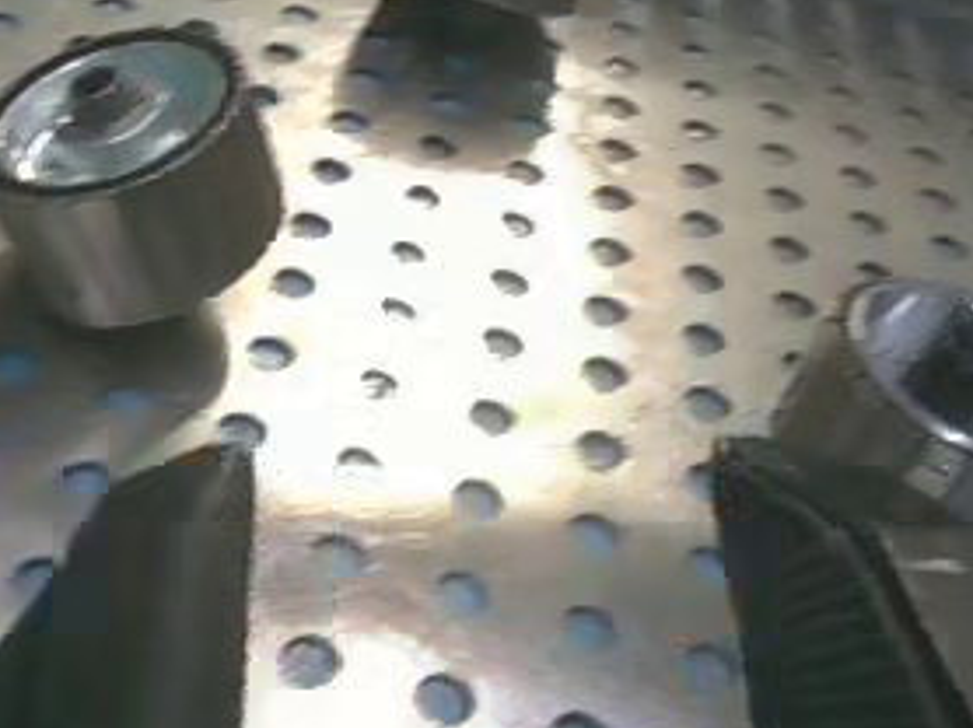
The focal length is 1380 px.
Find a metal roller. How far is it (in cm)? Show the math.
Position in the image: (127, 162)
Opposite edges: (0, 222), (263, 135)
Size in the image = √((263 − 0)² + (222 − 135)²) = 277 px
Actual size ≈ 3.4 cm
Depth = focal length × actual size / size in the image = 1380 × 3.4 / 277 = 16.9 cm
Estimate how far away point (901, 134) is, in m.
0.27
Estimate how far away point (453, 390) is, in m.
0.19
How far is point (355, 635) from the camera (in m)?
0.15
